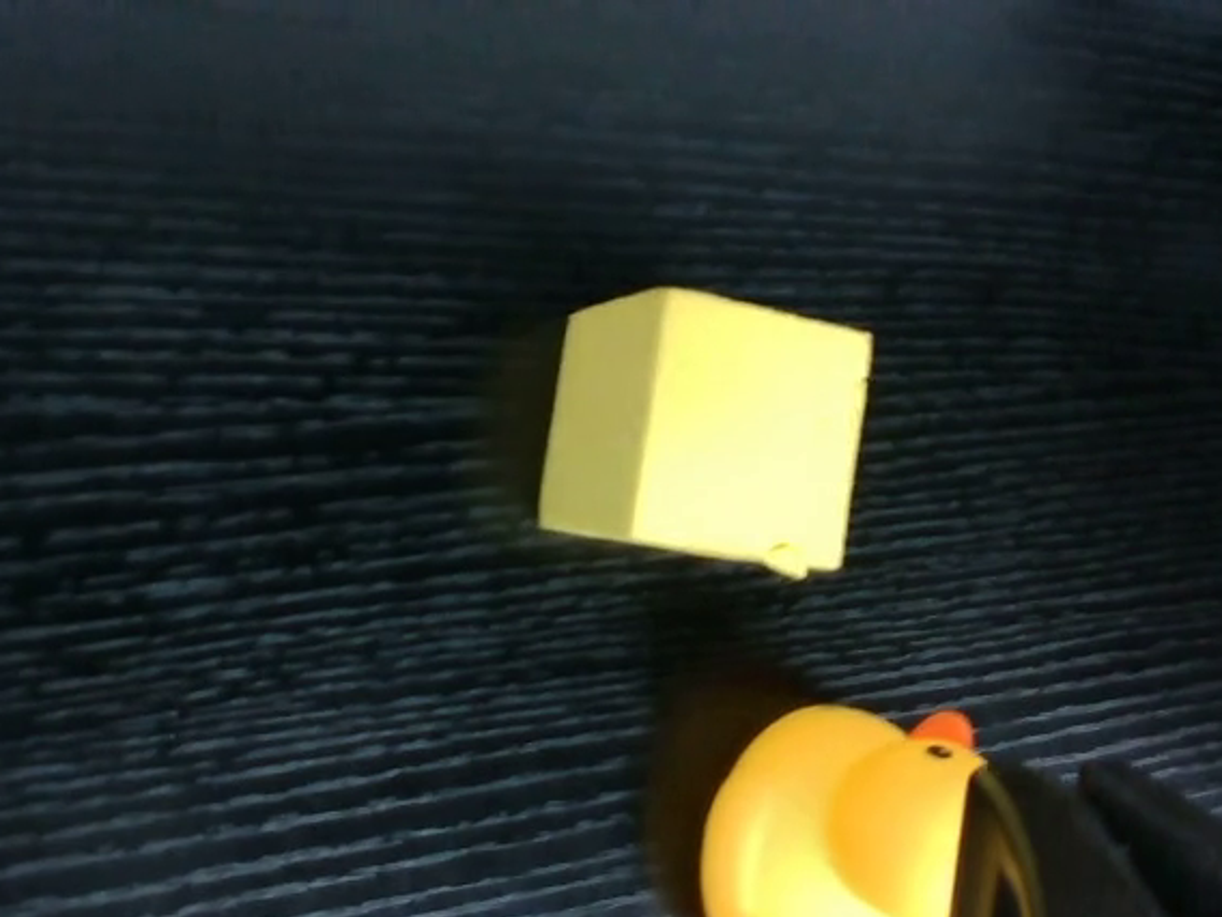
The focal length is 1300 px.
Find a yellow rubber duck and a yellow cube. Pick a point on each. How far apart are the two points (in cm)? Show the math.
Yellow rubber duck: at (825, 883), depth: about 20.5 cm
Yellow cube: at (706, 431), depth: about 18.6 cm
Difference across the image: about 7.3 cm
Depth difference = 20.5 - 18.6 = 1.9 cm
Total distance = sqrt(difference across the image^2 + depth difference^2) = sqrt(7.3^2 + 1.9^2) = 7.5 cm
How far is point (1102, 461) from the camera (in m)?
0.261
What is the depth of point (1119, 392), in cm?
26.2
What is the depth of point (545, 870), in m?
0.215
